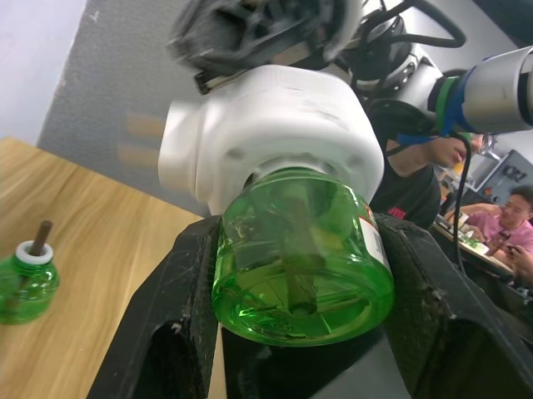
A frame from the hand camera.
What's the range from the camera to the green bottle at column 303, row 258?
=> Close to 6.7 cm.
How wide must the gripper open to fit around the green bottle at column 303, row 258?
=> Probably around 3.8 cm.
